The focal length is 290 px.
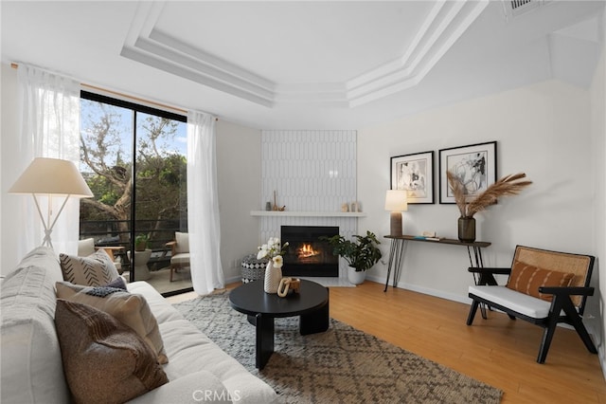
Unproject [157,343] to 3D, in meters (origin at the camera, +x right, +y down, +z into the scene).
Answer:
(-0.69, 0.67, 1.35)

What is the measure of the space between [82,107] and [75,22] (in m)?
1.50

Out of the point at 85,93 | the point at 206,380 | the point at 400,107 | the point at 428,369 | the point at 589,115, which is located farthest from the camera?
the point at 400,107

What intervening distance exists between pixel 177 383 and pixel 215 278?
11.0 ft

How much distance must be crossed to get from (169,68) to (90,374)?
9.31ft

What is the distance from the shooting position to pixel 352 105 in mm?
3893

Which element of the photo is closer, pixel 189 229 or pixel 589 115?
pixel 589 115

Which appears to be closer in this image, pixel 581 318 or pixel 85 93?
pixel 581 318

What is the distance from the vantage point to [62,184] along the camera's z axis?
2.26 metres

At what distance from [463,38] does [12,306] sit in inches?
120

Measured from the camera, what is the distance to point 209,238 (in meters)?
4.11

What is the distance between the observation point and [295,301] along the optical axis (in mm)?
2457

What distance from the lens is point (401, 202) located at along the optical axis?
155 inches

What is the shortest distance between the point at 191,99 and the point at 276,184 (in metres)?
1.96

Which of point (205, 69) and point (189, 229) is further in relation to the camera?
point (189, 229)

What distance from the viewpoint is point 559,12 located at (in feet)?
6.23

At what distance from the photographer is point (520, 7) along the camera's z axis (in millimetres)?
1860

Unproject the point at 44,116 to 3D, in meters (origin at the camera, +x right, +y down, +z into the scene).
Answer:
(-2.51, -0.83, 2.79)

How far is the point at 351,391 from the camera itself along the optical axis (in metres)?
1.91

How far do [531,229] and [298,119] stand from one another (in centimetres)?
327

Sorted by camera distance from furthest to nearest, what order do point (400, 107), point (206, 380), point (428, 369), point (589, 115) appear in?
1. point (400, 107)
2. point (589, 115)
3. point (428, 369)
4. point (206, 380)

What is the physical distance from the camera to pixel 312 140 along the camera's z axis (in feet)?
16.3

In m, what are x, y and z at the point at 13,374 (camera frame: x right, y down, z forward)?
(-0.71, 0.42, 0.71)
